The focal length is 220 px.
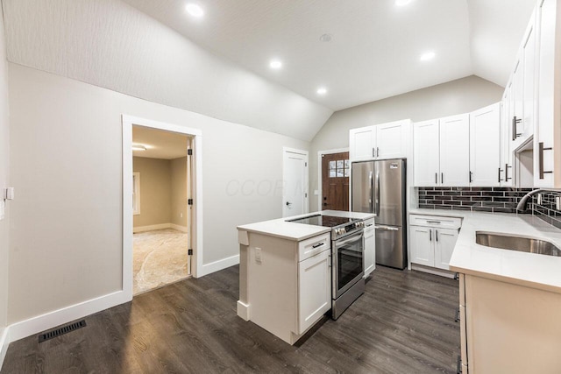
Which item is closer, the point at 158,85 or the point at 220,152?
the point at 158,85

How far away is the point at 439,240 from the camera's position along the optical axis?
328 centimetres

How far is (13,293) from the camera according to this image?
6.63 ft

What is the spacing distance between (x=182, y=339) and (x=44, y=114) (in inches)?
99.4

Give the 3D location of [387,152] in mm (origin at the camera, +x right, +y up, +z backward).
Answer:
(1809, 581, -3799)

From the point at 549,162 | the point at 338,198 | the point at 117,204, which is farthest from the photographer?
the point at 338,198

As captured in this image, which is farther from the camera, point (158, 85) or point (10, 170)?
point (158, 85)

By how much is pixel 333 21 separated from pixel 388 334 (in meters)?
3.10

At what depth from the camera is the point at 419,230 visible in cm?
346

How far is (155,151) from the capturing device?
6203mm

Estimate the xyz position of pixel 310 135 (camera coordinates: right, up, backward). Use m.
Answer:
(0.73, 1.25, -5.41)

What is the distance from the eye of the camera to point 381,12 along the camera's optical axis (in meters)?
2.18

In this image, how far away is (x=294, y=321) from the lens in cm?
189

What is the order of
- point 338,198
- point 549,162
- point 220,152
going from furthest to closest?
point 338,198 > point 220,152 > point 549,162

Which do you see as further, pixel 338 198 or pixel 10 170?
pixel 338 198

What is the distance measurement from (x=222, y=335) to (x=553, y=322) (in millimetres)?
2168

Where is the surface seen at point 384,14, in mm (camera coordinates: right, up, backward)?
(1024, 1703, -2205)

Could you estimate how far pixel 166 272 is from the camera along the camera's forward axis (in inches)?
139

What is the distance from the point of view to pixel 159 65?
263cm

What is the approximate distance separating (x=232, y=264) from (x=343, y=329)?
2217mm

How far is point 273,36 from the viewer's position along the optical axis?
2529 mm

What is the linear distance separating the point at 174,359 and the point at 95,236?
1.62 m

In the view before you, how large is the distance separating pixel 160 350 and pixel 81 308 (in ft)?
3.92
